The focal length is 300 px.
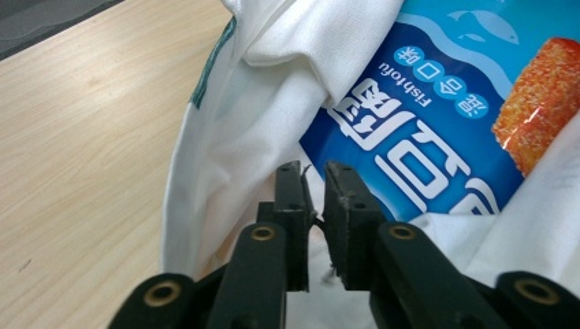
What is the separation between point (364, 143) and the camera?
0.165 m

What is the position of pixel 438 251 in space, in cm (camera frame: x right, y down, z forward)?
(3.2, 1.9, 6.4)

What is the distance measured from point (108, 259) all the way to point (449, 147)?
228 millimetres

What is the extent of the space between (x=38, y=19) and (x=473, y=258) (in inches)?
68.97

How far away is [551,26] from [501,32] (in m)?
0.026

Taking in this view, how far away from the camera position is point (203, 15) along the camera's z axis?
308 mm

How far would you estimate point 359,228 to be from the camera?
7.6 centimetres

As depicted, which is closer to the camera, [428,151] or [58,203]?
[428,151]

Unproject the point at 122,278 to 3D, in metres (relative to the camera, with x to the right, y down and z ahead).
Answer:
(-0.113, 0.077, 0.198)

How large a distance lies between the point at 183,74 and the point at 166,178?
0.341 feet

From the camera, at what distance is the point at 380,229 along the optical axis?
2.82 inches

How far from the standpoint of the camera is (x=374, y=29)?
6.22 inches

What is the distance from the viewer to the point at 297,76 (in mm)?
147

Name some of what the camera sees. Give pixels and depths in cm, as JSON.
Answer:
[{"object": "packet", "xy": [438, 115], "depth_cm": 16.3}]

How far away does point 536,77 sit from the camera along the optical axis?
162 millimetres

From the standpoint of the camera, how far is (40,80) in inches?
10.64

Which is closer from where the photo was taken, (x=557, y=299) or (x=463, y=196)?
(x=557, y=299)

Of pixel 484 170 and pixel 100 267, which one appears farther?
pixel 100 267
